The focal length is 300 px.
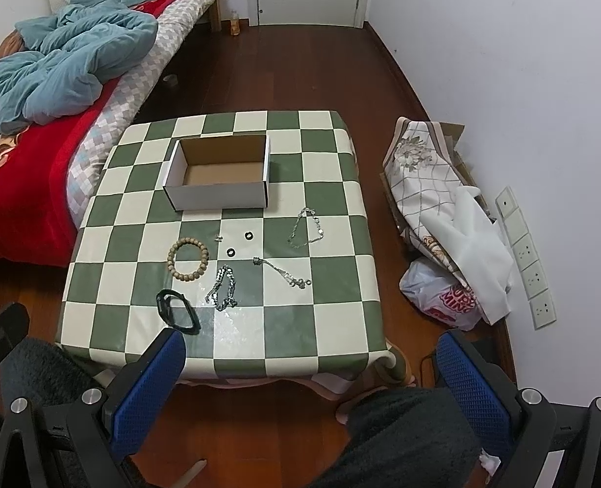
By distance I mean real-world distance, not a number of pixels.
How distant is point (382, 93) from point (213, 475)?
1873 millimetres

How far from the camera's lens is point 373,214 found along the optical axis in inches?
42.91

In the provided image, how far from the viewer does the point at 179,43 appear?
3.450 feet

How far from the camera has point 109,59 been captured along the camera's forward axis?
23.43 inches

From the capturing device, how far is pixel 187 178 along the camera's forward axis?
566 millimetres

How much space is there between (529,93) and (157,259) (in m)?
1.025

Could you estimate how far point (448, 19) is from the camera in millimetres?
911

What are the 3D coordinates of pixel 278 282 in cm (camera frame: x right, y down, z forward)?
(-3.5, 6.1, 47.0)

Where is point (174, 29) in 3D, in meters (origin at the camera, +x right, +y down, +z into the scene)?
(-0.581, -0.970, 1.025)

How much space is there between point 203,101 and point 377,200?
104.3 cm

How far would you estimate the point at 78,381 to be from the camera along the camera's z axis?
36.7 centimetres

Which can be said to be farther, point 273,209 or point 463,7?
point 463,7

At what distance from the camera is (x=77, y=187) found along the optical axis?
0.558m

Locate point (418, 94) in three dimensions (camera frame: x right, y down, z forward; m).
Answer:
(0.610, -0.783, 1.357)

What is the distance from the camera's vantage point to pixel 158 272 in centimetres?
46.9

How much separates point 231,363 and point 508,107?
3.330 feet

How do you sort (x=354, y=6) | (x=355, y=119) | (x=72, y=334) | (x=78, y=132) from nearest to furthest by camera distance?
(x=72, y=334)
(x=78, y=132)
(x=355, y=119)
(x=354, y=6)

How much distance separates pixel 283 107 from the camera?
139.8 centimetres

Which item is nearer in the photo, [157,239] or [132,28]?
[157,239]

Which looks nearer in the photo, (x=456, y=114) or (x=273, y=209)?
(x=273, y=209)

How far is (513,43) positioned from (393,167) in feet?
1.987

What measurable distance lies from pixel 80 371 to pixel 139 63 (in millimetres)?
986

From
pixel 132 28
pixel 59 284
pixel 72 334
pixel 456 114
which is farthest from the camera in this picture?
pixel 456 114
